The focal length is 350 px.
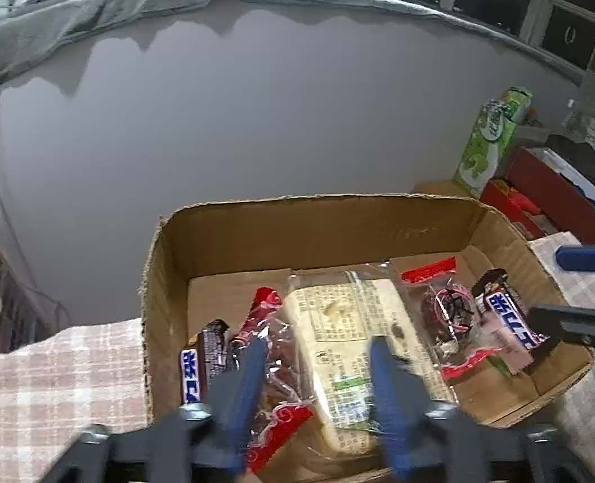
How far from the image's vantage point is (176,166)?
583mm

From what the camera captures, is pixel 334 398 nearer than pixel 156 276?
Yes

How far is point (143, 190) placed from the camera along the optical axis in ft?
1.928

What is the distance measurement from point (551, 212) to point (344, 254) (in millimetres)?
706

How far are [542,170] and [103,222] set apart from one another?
0.965 metres

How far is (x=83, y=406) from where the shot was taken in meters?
0.169

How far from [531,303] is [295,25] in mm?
516

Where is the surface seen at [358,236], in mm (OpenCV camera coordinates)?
(46, -4, 260)

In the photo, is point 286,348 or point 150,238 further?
point 150,238

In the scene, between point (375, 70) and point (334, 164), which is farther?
point (334, 164)

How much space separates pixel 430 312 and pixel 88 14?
1.814ft

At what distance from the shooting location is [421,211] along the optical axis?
0.259 m

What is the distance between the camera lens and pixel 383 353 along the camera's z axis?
10.4cm

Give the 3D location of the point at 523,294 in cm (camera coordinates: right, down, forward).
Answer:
(17.6, 4.0, 22.7)

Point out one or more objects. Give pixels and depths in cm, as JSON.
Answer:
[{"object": "cracker pack", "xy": [341, 350], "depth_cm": 17.8}, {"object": "shallow cardboard box", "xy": [325, 226], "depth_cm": 24.7}]

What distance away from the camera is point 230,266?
0.248 m

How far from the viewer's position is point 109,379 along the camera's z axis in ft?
0.609

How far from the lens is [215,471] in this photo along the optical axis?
6.3 centimetres
